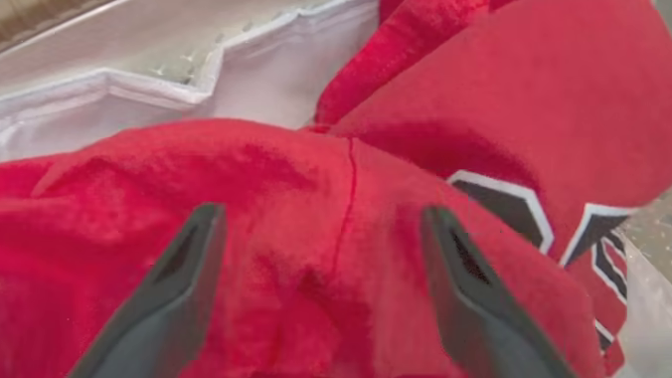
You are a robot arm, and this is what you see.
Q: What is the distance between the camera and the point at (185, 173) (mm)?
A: 125 mm
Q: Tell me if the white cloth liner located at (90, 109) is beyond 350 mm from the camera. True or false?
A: false
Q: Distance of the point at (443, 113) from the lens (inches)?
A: 5.5 in
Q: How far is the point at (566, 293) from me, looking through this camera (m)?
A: 0.116 m
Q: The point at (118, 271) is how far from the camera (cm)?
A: 13.4 cm
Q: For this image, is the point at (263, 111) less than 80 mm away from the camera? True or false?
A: false
